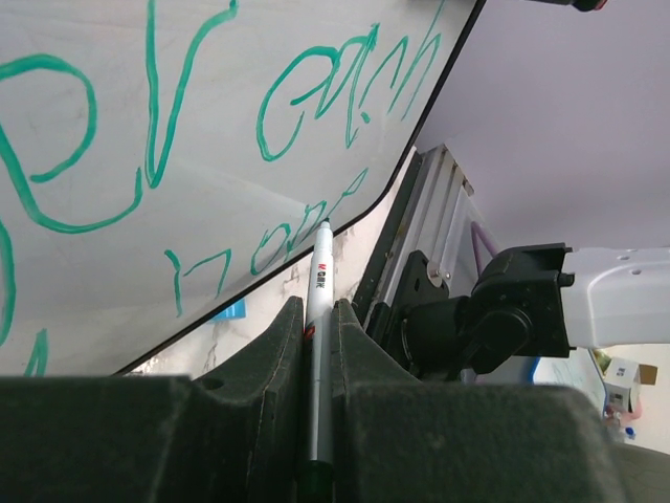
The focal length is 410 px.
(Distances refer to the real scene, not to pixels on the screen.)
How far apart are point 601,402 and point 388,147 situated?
815mm

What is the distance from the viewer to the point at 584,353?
0.779 metres

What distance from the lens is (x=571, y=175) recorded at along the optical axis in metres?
0.541

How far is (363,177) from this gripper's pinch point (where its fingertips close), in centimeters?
8.0

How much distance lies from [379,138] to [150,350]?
0.134 m

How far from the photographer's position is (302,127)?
5.26 inches

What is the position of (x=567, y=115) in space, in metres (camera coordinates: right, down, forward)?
(0.277, -0.169, 0.489)

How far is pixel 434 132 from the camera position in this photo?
568 mm

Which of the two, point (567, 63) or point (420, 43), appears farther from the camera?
point (567, 63)

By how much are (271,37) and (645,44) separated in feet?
1.591

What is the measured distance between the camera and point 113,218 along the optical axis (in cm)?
10.3

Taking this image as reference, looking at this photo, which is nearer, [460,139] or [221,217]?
[221,217]

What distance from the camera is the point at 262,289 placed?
0.280 metres

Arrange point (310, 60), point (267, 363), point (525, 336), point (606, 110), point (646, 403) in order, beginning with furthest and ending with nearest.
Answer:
point (646, 403), point (606, 110), point (525, 336), point (310, 60), point (267, 363)

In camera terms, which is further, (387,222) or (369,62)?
(387,222)

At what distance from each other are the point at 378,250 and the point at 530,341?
16.6 cm

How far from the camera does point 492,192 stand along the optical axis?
601 mm

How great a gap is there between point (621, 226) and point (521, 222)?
12.9cm

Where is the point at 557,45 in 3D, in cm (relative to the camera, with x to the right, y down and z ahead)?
(23.9, -23.0, 44.2)

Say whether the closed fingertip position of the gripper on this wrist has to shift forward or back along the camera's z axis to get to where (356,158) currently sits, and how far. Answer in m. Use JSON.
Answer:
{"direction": "forward", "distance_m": 0.032}

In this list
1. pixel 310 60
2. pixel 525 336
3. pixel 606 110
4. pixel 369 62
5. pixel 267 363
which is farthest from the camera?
pixel 606 110

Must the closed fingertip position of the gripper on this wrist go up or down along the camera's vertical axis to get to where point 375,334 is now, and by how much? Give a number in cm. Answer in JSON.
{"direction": "down", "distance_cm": 4.8}

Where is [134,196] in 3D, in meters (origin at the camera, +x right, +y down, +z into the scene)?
(-0.052, -0.015, 0.103)

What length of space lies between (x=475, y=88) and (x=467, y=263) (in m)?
0.220

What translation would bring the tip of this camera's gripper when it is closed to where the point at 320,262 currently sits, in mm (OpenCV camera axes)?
(-1, -16, 17)

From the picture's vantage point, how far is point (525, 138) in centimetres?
52.7

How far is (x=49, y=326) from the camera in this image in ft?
0.372
